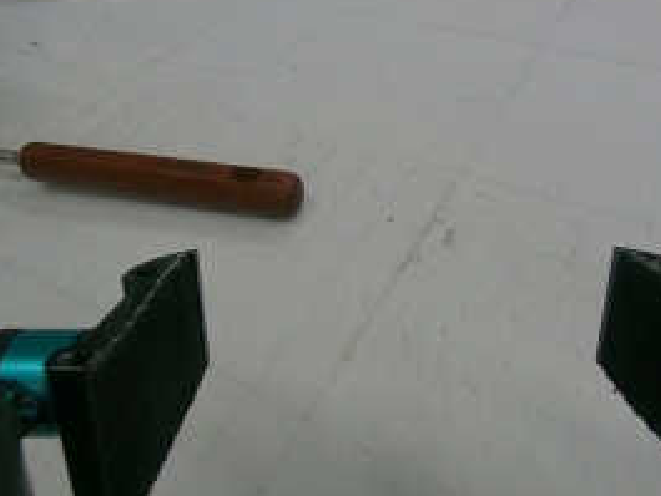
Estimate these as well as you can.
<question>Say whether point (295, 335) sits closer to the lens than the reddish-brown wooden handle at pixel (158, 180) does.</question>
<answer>Yes</answer>
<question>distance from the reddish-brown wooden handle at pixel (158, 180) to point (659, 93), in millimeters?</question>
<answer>240 millimeters</answer>
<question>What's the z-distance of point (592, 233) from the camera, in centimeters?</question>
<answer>20.3 centimeters</answer>
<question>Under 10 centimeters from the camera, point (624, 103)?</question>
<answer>No</answer>
